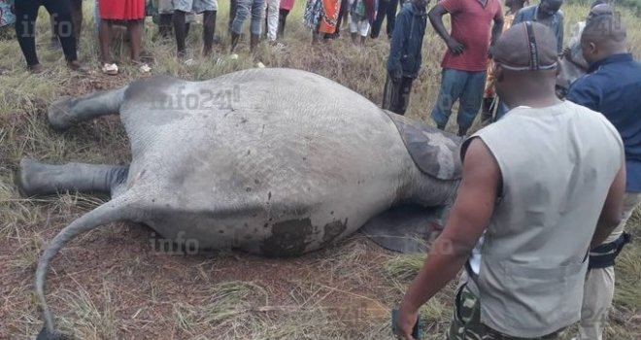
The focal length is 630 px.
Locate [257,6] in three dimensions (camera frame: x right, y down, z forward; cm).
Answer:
(-60, -156, 600)

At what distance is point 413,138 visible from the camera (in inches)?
148

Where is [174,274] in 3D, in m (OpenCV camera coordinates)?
(-0.74, 0.53, 3.18)

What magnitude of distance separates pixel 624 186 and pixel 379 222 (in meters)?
1.98

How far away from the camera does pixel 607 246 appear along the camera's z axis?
2625 mm

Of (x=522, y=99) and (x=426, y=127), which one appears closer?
(x=522, y=99)

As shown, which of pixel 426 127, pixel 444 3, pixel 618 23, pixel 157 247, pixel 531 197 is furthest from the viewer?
pixel 444 3

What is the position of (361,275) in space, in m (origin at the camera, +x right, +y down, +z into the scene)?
(0.22, 0.57, 3.40)

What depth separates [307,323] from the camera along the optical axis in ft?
9.62

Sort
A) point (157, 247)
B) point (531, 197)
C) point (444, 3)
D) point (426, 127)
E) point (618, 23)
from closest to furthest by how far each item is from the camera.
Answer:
point (531, 197)
point (618, 23)
point (157, 247)
point (426, 127)
point (444, 3)

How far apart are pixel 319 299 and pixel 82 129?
218 cm

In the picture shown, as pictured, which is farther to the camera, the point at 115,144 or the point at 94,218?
the point at 115,144

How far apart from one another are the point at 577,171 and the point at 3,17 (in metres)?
4.85

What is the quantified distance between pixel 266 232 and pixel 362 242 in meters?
0.73

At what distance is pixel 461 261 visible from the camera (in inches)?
70.7

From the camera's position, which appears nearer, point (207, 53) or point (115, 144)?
point (115, 144)

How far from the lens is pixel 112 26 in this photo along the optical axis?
508 cm

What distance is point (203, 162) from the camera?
307cm

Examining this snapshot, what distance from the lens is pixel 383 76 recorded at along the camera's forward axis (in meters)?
7.14

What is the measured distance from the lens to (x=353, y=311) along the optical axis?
10.1 ft

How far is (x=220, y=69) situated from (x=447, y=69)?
6.17 feet

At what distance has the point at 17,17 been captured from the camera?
444 centimetres

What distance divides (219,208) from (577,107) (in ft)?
5.82
